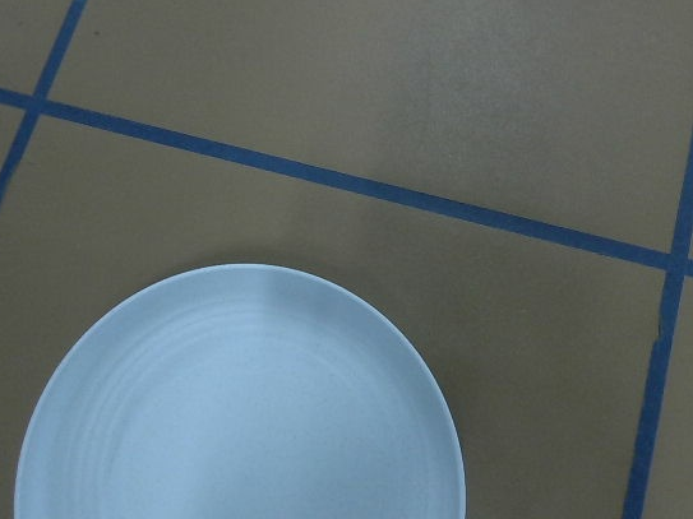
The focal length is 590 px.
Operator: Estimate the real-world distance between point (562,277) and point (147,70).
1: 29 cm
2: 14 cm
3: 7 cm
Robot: 1: 29 cm
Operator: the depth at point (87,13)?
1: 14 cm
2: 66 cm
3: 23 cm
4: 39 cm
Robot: 4: 39 cm
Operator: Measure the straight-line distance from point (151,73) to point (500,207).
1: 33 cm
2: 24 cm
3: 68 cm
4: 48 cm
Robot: 2: 24 cm
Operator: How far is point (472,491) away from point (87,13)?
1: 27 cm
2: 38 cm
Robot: 2: 38 cm
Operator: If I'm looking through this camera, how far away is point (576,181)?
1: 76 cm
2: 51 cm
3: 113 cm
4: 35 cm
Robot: 4: 35 cm
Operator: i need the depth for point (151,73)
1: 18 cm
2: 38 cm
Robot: 2: 38 cm
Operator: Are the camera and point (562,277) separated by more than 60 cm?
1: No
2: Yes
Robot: 1: No
